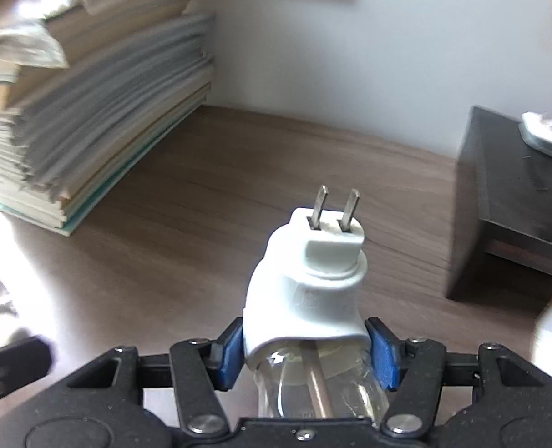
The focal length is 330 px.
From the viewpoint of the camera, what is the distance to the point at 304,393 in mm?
103

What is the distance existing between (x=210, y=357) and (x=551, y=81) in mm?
398

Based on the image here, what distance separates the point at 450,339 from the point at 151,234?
0.248 metres

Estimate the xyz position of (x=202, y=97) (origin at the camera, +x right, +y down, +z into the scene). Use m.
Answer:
(-0.107, -0.183, 0.458)

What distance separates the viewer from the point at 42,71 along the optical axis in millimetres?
202

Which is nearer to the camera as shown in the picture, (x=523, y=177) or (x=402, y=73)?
(x=523, y=177)

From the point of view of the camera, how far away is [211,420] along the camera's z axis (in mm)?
57

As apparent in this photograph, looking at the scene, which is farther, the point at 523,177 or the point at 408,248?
the point at 408,248

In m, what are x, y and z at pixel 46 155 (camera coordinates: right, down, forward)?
(-0.191, -0.059, 0.230)

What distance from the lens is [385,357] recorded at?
0.321 feet

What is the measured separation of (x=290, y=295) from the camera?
110 millimetres

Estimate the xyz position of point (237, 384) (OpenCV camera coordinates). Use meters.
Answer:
(-0.024, 0.093, 0.183)

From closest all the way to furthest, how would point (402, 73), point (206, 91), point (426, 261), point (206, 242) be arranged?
point (426, 261) → point (206, 242) → point (402, 73) → point (206, 91)

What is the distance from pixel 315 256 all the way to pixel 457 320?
0.523ft

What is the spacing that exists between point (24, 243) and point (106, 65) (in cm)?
19.2

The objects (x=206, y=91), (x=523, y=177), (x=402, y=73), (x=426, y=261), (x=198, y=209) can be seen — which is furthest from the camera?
(x=206, y=91)

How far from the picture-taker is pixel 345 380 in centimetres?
10.6

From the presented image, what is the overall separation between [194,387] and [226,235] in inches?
8.22

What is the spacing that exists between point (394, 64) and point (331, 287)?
32.5 cm

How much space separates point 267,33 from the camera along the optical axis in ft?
1.238

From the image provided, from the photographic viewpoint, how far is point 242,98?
1.496ft

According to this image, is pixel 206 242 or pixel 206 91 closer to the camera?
pixel 206 242

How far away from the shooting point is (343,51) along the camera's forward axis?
0.353m
